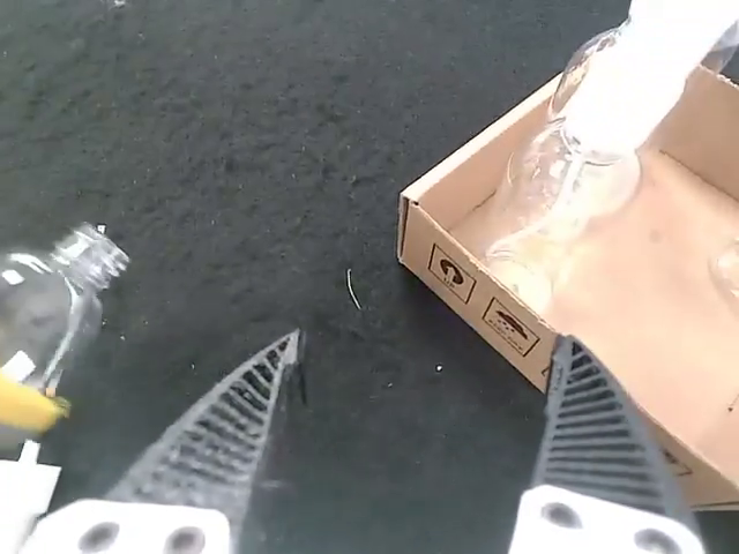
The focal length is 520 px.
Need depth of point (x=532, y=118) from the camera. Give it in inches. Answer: 9.1
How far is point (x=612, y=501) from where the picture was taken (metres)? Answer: 0.081
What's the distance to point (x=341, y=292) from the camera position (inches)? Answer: 9.5
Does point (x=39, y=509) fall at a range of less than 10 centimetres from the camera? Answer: No.
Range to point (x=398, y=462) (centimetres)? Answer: 20.8
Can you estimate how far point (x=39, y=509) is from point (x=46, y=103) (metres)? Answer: 0.219
